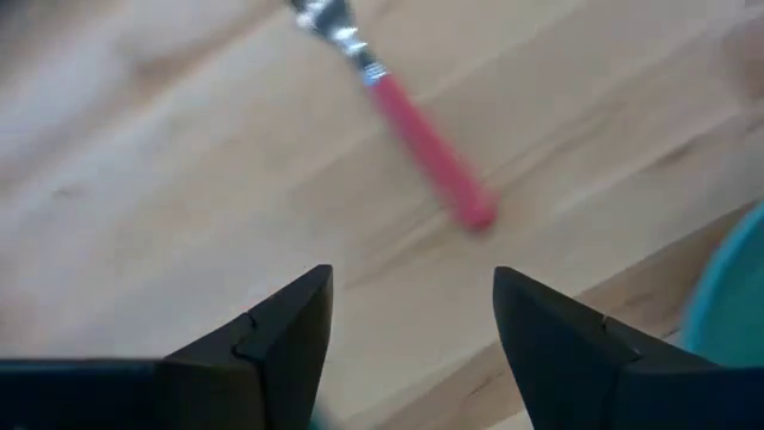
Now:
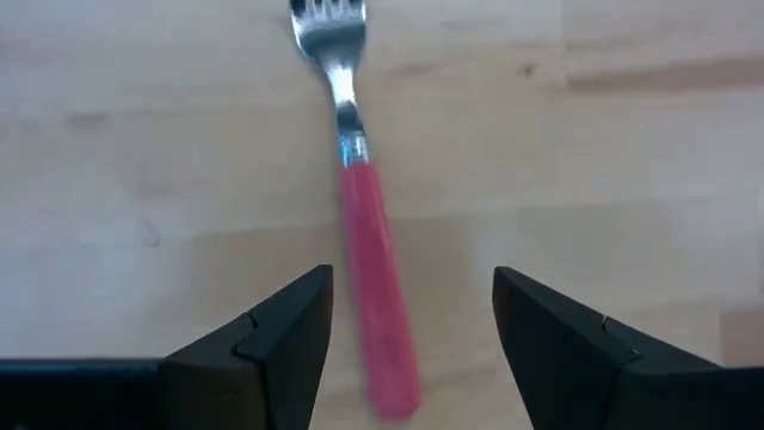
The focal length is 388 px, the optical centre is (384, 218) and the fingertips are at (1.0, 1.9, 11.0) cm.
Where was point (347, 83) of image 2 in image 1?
[351, 35]
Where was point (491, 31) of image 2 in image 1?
out of view
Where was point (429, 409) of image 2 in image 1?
[508, 212]
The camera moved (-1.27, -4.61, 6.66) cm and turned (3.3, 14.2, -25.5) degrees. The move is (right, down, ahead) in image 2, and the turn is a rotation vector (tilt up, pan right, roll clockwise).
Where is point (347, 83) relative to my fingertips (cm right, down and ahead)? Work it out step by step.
Same point in image 1: (351, 35)
Lens distortion: small
With the camera's turn undone = (351, 35) rotated by (-3.3, -14.2, 25.5) degrees = (335, 39)
Disparity in y = 39 − 83 = -44 px
Pixels from centre = 39 − 218 = -179 px
Depth = (focal length × move down − pixels from centre × move ahead) / disparity = (388 × (-4.61) − (-179) × 6.66) / (-44) = (-1788.68 − (-1192.14)) / (-44) = -596.54 / (-44) = 13.6 cm
Right of the camera = (x − centre x) × depth / focal length = (347 − 384) × 13.6 / 388 = -1.3 cm
Down from the camera = (y − centre y) × depth / focal length = (83 − 218) × 13.6 / 388 = -4.7 cm
From the fingertips = (right, down, depth) − fingertips = (-1.3, -4.7, 13.6) − (1.0, 1.9, 11.0) = (-2.3, -6.6, 2.6) cm
Between the fingers? no
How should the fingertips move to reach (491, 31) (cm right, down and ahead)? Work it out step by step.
Same point in image 1: out of view, so can't triangulate
Estimated depth ≈ 14.5 cm
Right of the camera = (x − centre x) × depth / focal length = (491 − 384) × 14.5 / 388 = 4.0 cm
Down from the camera = (y − centre y) × depth / focal length = (31 − 218) × 14.5 / 388 = -7.0 cm
From the fingertips = (right, down, depth) − fingertips = (4.0, -7.0, 14.5) − (1.0, 1.9, 11.0) = (3.0, -8.9, 3.5) cm
Between the fingers? no
